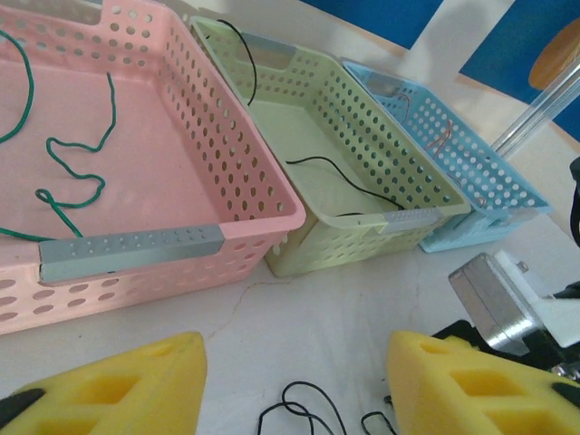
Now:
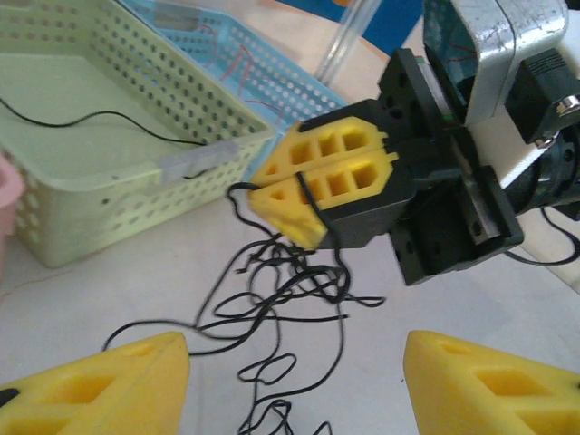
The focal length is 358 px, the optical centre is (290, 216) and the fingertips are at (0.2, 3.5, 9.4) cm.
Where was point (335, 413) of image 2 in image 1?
out of view
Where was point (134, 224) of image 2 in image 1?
[338, 258]
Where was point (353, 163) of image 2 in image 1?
out of view
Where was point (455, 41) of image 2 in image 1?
out of view
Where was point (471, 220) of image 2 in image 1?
out of view
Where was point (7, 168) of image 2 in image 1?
[296, 199]
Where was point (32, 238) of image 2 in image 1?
[274, 251]
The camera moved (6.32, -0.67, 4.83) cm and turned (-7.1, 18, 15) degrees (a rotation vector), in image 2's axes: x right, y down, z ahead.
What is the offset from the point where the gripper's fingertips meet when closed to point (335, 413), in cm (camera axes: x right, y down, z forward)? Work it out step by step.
In image 1: out of view, so can't triangulate
Depth ≈ 24.7 cm
Right of the camera = (x - centre x) × depth / focal length = (335 - 290) × 24.7 / 358 = 3.1 cm
Down from the camera = (y - centre y) × depth / focal length = (413 - 216) × 24.7 / 358 = 13.6 cm
From the fingertips = (right, down, depth) - fingertips = (3.1, 13.6, 24.7) - (0.2, 3.5, 9.4) = (2.9, 10.1, 15.3) cm
Would the fingertips close on that exact spot? no
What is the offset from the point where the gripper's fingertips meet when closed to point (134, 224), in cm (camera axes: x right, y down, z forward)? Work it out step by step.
In image 1: (338, 258)
Lens distortion: small
With the camera's turn undone = (338, 258) rotated by (7.1, -18, -15) degrees = (229, 215)
Disparity in x = 229 - 134 = 95 px
Pixels from centre = 229 - 290 = -61 px
Depth = (focal length × move right - pixels from centre × move ahead) / disparity = (358 × 6.32 - (-61) × 4.83) / 95 = (2262.56 - (-294.63)) / 95 = 2557.19 / 95 = 26.9 cm
Right of the camera = (x - centre x) × depth / focal length = (134 - 290) × 26.9 / 358 = -11.7 cm
Down from the camera = (y - centre y) × depth / focal length = (224 - 216) × 26.9 / 358 = 0.6 cm
From the fingertips = (right, down, depth) - fingertips = (-11.7, 0.6, 26.9) - (0.2, 3.5, 9.4) = (-11.9, -2.9, 17.5) cm
Would the fingertips close on that exact spot? no
